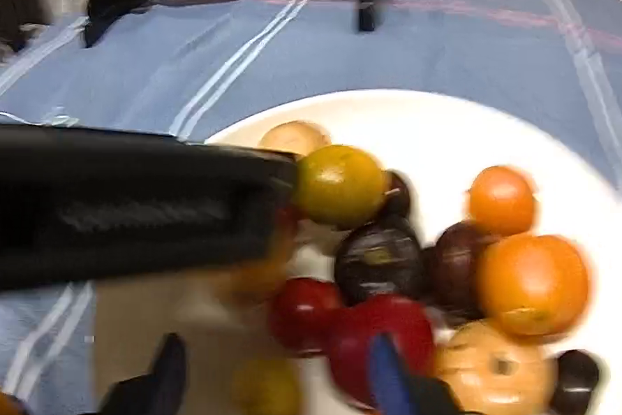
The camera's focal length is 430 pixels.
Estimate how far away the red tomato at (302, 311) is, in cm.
17.2
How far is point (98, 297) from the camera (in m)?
0.173
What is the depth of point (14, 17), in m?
1.215
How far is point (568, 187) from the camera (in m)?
0.188
